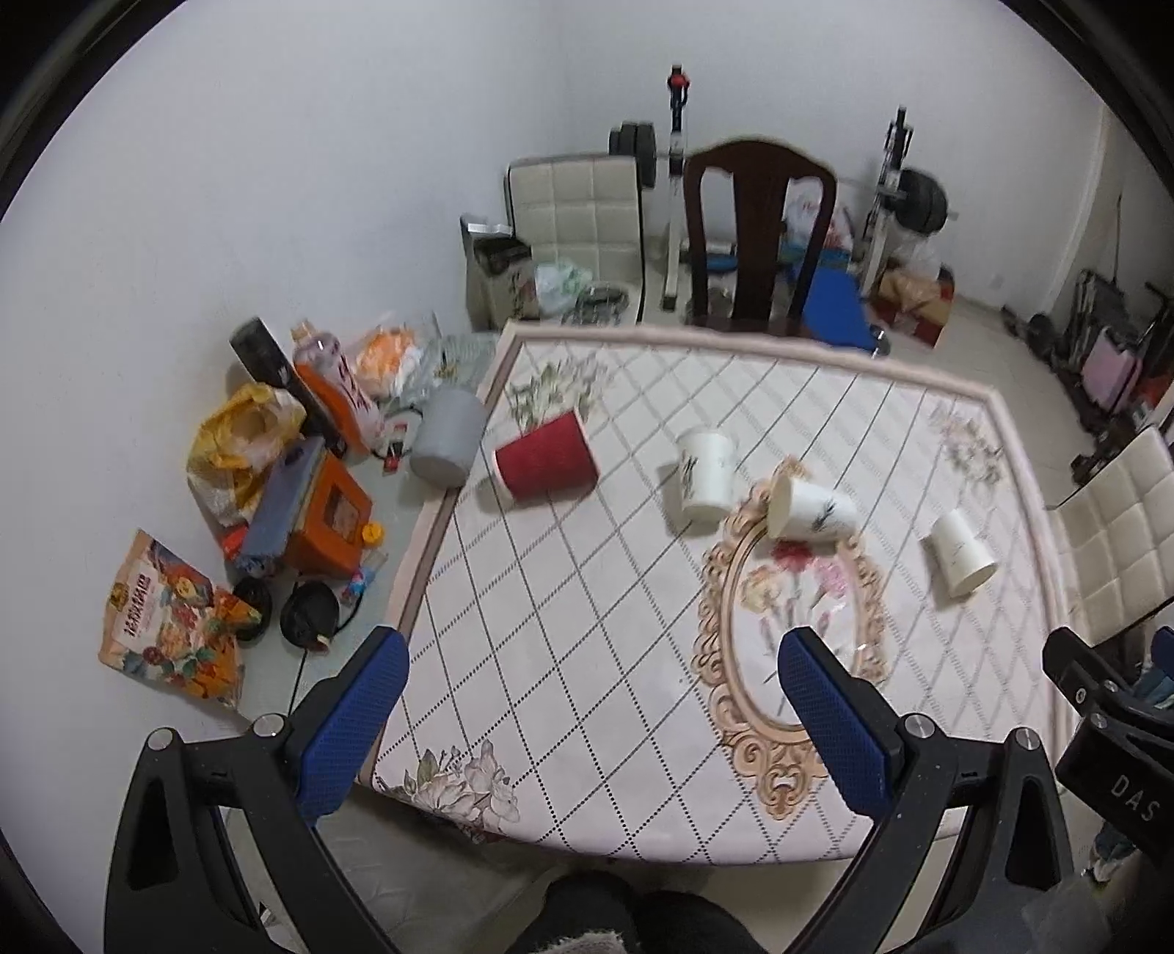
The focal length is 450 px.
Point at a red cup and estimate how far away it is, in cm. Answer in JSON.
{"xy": [552, 459], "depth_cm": 49.7}
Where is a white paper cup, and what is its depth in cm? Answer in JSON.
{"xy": [805, 511], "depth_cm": 43.4}
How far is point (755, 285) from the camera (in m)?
1.144
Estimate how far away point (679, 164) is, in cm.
154.5
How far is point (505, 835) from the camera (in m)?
0.347
